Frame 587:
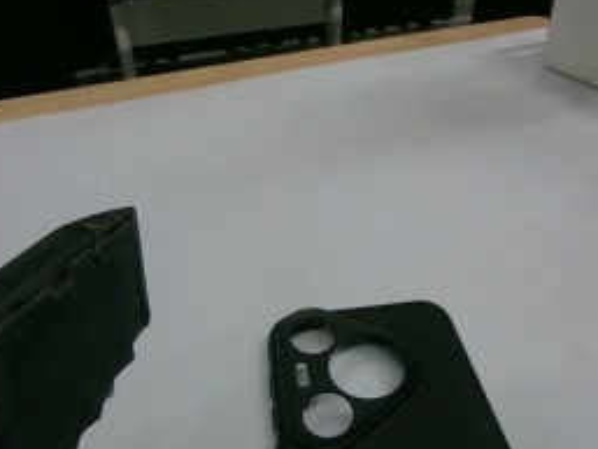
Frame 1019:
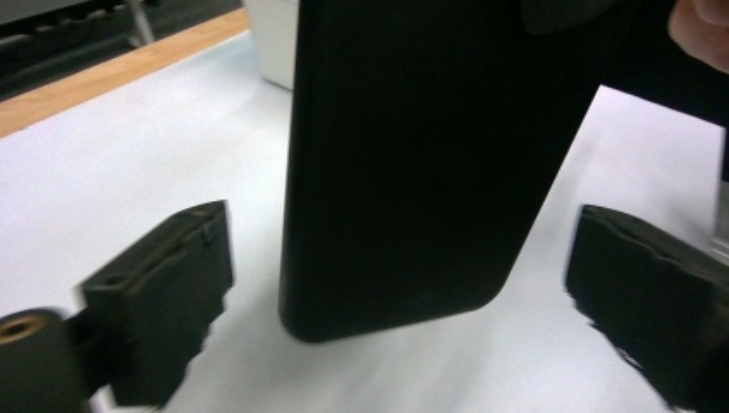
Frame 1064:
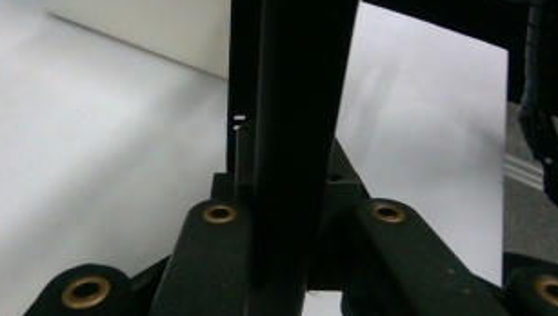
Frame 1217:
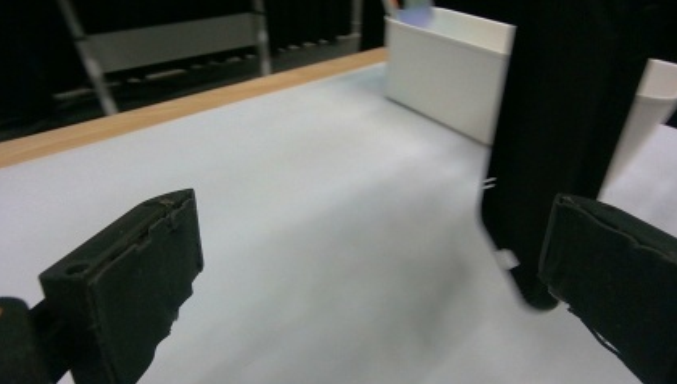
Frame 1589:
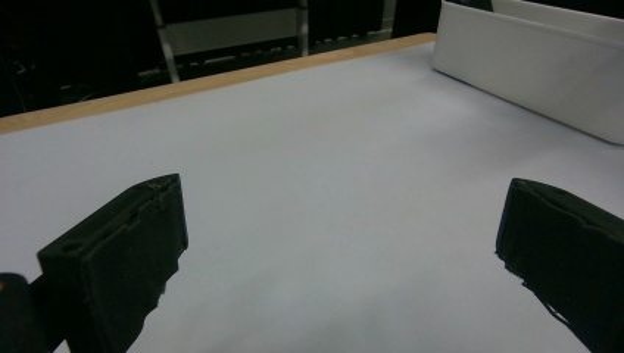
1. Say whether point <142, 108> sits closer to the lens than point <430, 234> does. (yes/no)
No
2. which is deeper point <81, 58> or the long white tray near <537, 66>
Point <81, 58>
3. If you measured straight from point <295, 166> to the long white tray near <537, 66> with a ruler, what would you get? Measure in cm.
30.1 cm
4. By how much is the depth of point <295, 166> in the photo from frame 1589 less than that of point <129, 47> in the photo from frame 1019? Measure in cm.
134.9 cm
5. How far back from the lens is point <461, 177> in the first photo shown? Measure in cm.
31.4 cm
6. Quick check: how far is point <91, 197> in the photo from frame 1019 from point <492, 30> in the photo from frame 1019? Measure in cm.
29.2 cm
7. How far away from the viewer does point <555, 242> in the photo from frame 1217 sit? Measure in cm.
8.5 cm
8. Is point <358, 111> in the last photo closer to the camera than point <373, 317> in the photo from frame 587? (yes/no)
No
